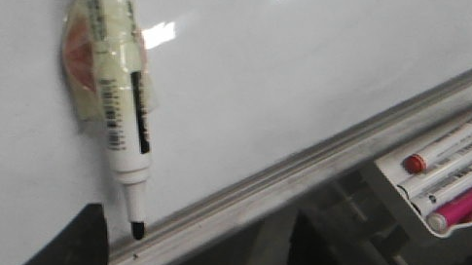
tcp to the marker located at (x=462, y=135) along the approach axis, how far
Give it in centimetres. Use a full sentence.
The marker located at (x=462, y=135) lies ahead of the gripper tips, along the gripper axis, by 29.5 cm.
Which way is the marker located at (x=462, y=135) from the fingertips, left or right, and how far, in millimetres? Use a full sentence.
Seen from the wrist camera, the marker located at (x=462, y=135) is offset from the fingertips by 237 mm right.
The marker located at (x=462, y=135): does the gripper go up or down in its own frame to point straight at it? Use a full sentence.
To aim directly at the marker located at (x=462, y=135), the end effector must shift, in its own frame, down.
